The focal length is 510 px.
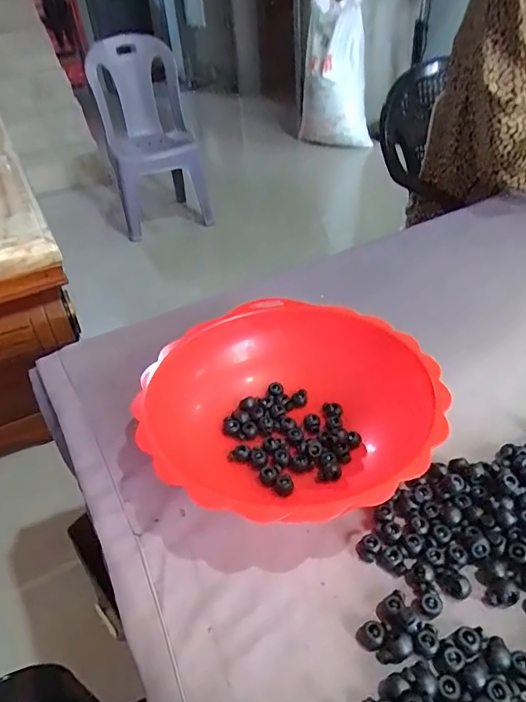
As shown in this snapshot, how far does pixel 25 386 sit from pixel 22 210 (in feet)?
1.25

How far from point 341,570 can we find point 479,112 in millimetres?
812

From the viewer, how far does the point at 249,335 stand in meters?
0.49

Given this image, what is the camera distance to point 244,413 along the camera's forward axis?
0.47 metres

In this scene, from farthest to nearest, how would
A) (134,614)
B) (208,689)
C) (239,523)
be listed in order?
(239,523) → (134,614) → (208,689)

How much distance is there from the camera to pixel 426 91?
3.662ft

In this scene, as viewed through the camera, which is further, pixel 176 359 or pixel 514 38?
pixel 514 38

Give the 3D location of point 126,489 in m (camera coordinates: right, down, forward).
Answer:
(-0.115, 0.116, 0.425)

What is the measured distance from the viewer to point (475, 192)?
0.91 metres

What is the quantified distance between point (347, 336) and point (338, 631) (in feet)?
0.83

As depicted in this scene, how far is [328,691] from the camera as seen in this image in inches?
11.74

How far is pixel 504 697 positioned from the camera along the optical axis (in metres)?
0.28

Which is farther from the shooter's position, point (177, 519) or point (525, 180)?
point (525, 180)

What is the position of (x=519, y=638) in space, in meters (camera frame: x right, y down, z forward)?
(0.162, 0.182, 0.321)

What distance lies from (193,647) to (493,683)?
180 millimetres

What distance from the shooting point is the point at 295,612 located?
1.115 feet

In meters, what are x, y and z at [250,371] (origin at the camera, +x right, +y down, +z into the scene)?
(-0.012, 0.019, 0.485)

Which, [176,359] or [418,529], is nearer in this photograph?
[418,529]

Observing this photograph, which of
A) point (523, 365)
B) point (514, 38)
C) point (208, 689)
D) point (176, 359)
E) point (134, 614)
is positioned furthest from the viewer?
point (514, 38)

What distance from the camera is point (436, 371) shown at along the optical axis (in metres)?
0.42

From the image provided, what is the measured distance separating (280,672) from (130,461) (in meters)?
0.21

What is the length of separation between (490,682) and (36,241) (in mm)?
941

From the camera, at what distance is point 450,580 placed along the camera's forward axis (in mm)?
341
